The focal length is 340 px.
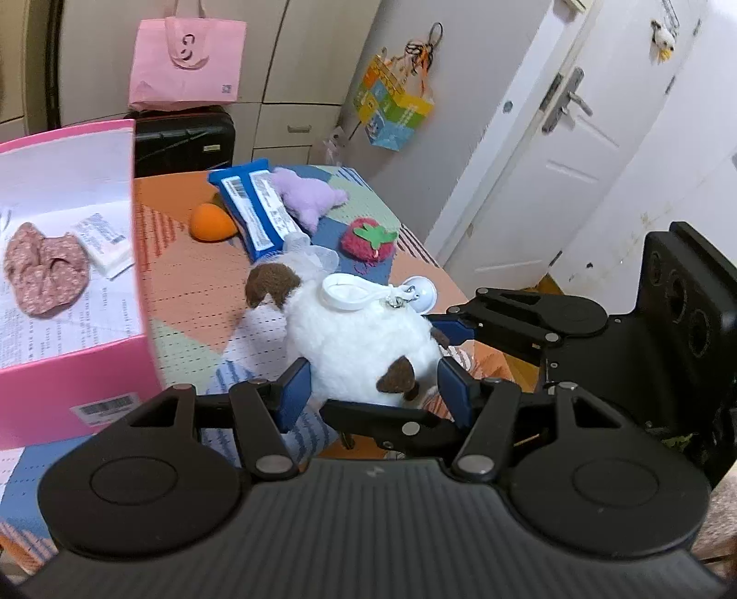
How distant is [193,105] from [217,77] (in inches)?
3.99

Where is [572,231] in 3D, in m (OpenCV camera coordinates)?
(0.954, -0.253, 1.432)

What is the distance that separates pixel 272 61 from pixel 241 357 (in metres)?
1.059

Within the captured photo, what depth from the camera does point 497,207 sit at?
1008 millimetres

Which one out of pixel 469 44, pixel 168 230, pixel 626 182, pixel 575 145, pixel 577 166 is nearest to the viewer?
pixel 168 230

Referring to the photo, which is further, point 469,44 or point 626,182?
point 626,182

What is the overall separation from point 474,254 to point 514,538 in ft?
3.882

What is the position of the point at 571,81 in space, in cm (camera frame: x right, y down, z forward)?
(53.5, -54.7, 68.9)

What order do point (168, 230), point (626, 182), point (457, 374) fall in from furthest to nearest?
point (626, 182)
point (168, 230)
point (457, 374)

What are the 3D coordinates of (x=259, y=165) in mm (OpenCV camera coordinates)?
(-135, -143, 377)

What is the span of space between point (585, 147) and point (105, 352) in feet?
4.278

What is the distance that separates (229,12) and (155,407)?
111.0 cm

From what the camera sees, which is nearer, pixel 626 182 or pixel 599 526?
pixel 599 526

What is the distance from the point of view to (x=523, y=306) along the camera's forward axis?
189 mm

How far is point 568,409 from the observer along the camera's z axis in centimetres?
7.9

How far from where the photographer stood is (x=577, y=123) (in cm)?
84.0

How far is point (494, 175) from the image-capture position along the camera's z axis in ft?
2.993

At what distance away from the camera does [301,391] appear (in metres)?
0.133

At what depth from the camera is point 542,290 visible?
1.724 metres

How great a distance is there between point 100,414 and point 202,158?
854 millimetres

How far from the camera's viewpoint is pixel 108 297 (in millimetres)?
249

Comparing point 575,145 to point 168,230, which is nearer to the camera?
point 168,230

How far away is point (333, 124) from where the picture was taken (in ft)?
4.247
